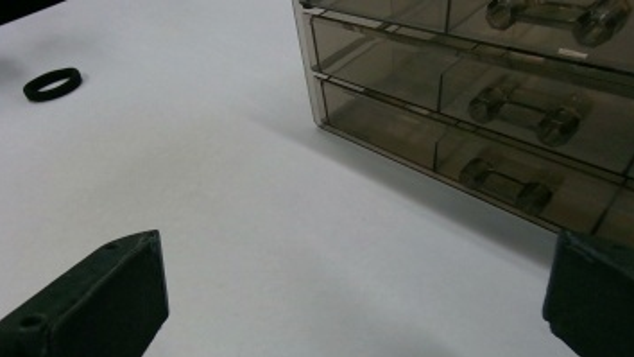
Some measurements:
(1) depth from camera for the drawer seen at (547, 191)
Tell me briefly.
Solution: From the lens, the drawer seen at (547, 191) is about 152 mm away.
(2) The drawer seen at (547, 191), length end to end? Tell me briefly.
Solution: The true length of the drawer seen at (547, 191), not its pixel size, is 68 mm.
